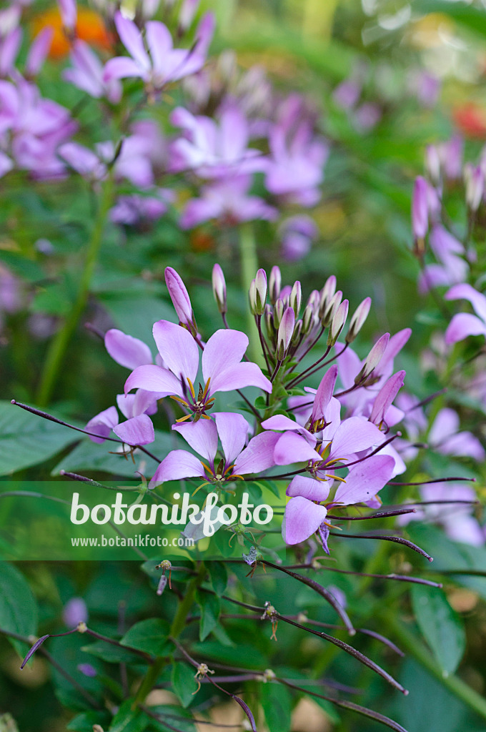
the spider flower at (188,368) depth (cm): 22.1
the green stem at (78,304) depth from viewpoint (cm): 35.1
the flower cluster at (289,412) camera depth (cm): 23.4
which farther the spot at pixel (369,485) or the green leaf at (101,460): green leaf at (101,460)
